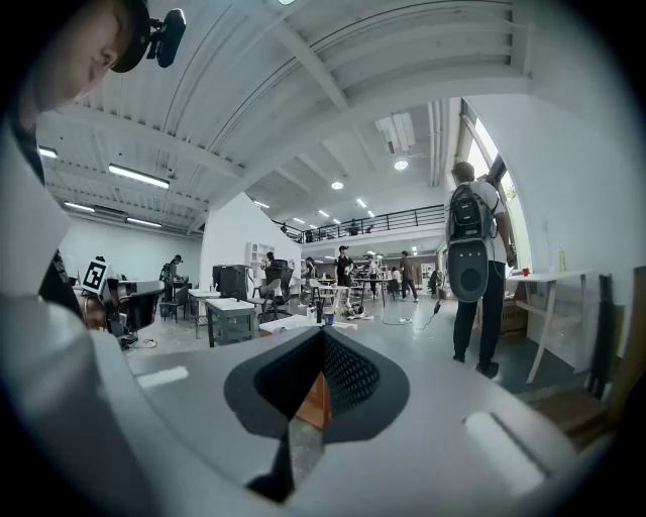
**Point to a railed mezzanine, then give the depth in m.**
column 389, row 219, 6.7 meters

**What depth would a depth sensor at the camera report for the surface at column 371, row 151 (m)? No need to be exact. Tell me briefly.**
Somewhere near 5.5 meters.

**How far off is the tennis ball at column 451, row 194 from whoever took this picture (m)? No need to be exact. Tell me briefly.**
I don't see any tennis ball in this image.

